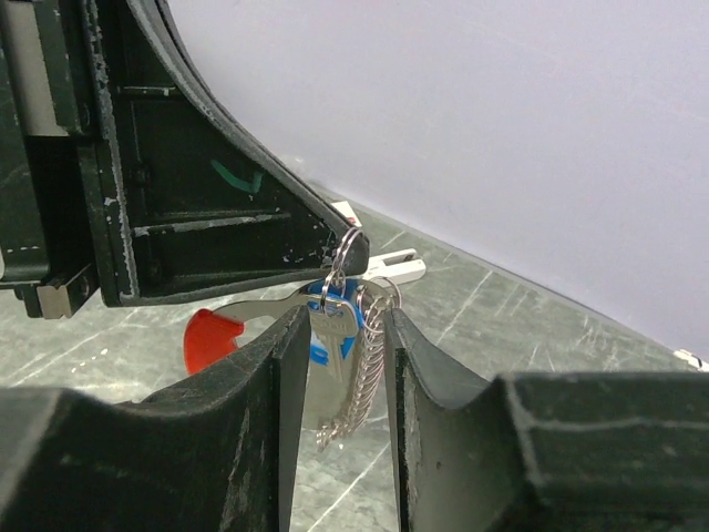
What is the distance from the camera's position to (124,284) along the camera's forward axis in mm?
125

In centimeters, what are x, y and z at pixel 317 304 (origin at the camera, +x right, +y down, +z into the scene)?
(-1.6, 1.5, 15.6)

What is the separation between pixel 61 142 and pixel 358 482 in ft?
1.327

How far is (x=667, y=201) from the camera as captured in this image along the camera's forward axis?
1.787 feet

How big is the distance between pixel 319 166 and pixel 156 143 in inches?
23.95

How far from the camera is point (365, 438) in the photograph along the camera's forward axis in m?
0.454

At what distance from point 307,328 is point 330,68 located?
1.761ft

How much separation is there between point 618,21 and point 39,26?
0.531m

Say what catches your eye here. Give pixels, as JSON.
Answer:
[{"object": "split ring", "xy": [343, 251]}]

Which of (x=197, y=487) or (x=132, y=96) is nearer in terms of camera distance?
(x=197, y=487)

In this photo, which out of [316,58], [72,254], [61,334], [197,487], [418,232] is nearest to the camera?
[197,487]

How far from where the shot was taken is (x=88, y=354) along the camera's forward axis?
0.439 m

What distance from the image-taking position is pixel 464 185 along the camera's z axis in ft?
2.115

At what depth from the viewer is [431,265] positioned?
65.6cm

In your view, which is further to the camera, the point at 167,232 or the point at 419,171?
the point at 419,171

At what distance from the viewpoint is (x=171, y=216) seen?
0.433 ft

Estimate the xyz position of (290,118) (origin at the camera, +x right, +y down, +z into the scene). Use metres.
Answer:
(-0.113, -0.227, 0.681)

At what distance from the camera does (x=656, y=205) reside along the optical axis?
0.553m
